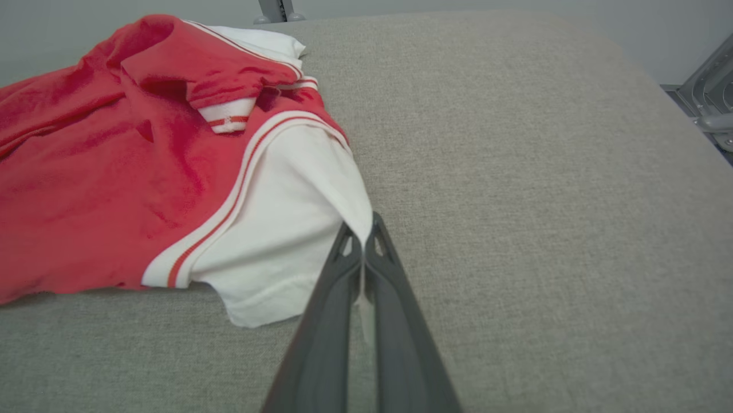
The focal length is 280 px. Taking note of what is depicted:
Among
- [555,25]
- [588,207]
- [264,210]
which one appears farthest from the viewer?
[555,25]

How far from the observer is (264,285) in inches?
5.09

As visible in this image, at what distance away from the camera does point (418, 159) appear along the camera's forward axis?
187 mm

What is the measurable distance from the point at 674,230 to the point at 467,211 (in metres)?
0.13

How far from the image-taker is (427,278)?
14.8 centimetres

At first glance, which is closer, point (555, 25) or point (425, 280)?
point (425, 280)

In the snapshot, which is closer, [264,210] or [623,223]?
[264,210]

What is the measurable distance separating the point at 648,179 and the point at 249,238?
0.25 meters

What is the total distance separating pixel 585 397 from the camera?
0.401 ft

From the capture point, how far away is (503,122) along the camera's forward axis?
20.5cm

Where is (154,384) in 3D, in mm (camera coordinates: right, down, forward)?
(-100, 87, 128)

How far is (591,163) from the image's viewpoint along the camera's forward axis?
18.5 centimetres

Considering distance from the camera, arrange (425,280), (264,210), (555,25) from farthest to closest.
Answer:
(555,25), (425,280), (264,210)

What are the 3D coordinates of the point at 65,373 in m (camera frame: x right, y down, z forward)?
(-0.151, 0.086, 0.130)

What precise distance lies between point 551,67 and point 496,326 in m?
0.23

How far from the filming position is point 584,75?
0.24 m

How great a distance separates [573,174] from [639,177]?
4.7 cm

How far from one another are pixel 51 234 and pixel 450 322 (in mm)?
234

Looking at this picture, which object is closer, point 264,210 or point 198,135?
point 264,210

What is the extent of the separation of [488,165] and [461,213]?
0.04 meters

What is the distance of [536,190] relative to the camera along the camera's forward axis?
0.573 ft

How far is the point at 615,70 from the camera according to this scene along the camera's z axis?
0.24m

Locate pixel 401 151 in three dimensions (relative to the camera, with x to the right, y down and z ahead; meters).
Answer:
(0.025, -0.035, 0.190)
